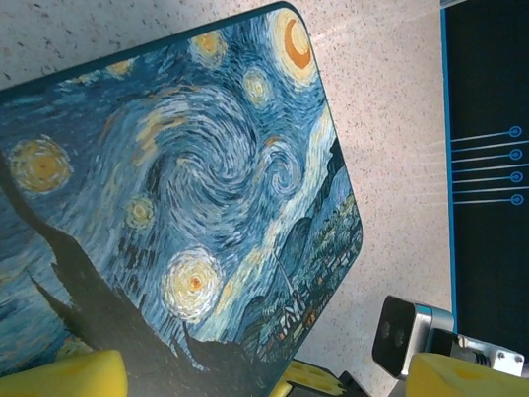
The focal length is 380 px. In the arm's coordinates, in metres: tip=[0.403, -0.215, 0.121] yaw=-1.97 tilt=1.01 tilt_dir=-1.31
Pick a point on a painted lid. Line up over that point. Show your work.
Painted lid: at (161, 192)
Going straight down, the gripper lands at: (177, 350)
Gap right in the image ≈ -0.008 m
Gap up in the image ≈ 0.045 m
Image right, in the arm's axes = (cos(yaw), sin(yaw)) = (cos(-1.97), sin(-1.97)) = (-0.389, -0.921)
Image up, in the arm's axes = (-sin(yaw), cos(yaw)) = (0.921, -0.389)
Move = gap right × image right + gap up × image up = -0.008 × (-0.389, -0.921) + 0.045 × (0.921, -0.389) = (0.045, -0.010) m
New position = tip + move = (0.403, -0.215) + (0.045, -0.010) = (0.448, -0.225) m
Length of the move = √(0.045² + (-0.010)²) = 0.046 m
Lined up before the move (within 0.02 m)? 0.046 ≥ 0.02, so no
